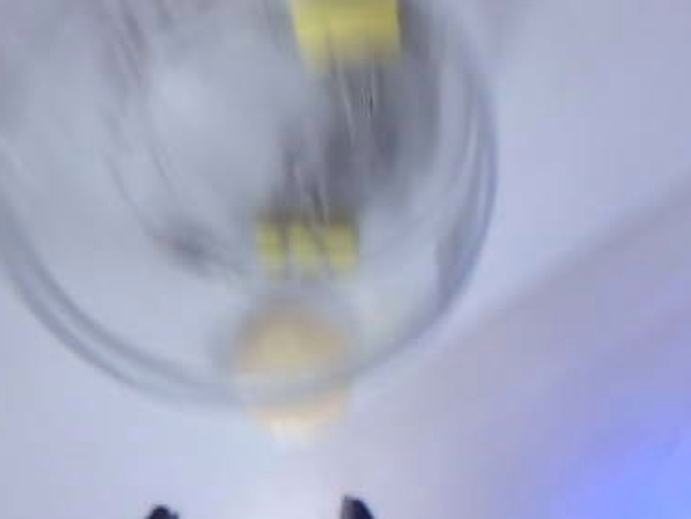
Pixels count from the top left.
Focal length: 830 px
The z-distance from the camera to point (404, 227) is 22.1 cm.
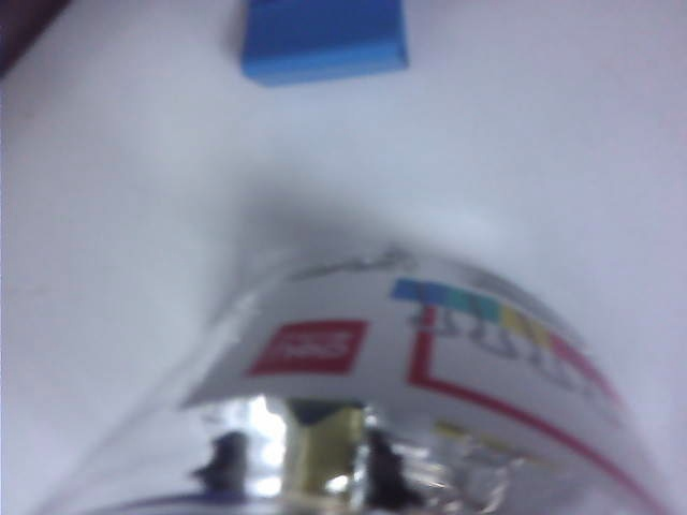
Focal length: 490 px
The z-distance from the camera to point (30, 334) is 11.3 cm.
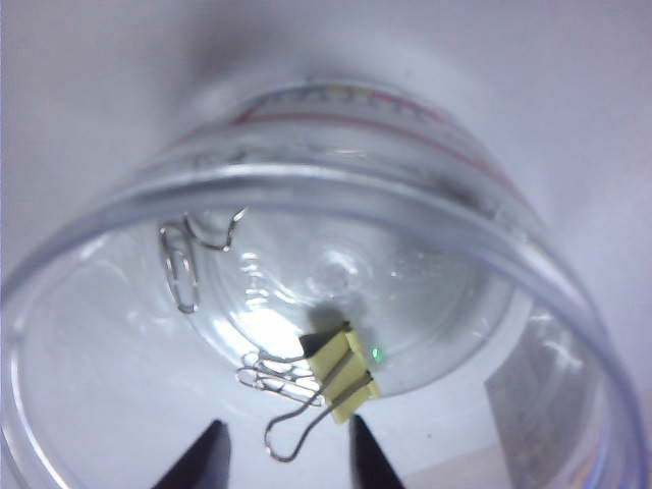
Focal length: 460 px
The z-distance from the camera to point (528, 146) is 10.5 cm.
